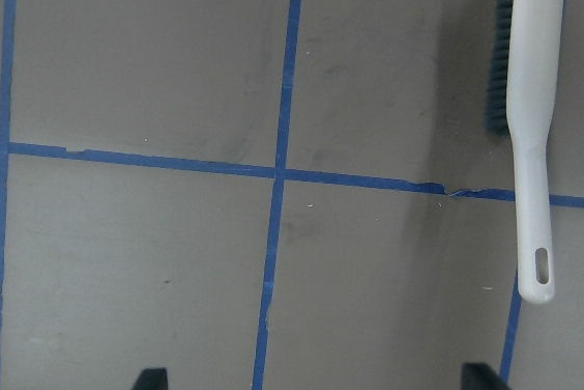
**How far apart are the fingertips and the brush handle near column 535, row 267? Round it.**
roughly 0.28 metres

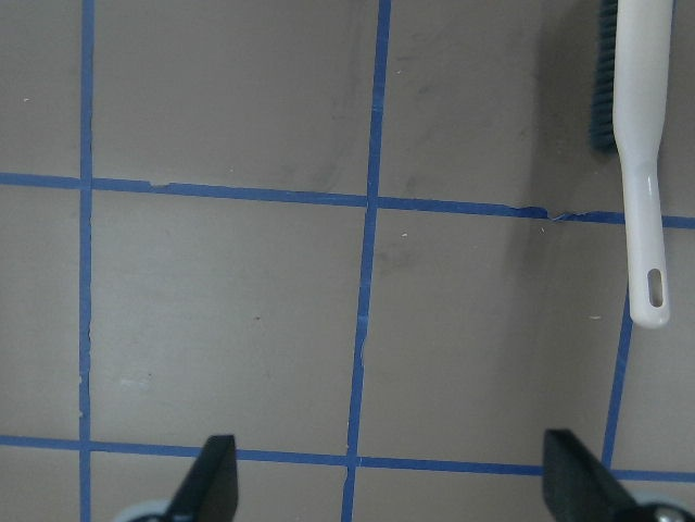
**How far apart are the fingertips and the brush handle near column 643, row 35? Round it.**
roughly 0.37 metres

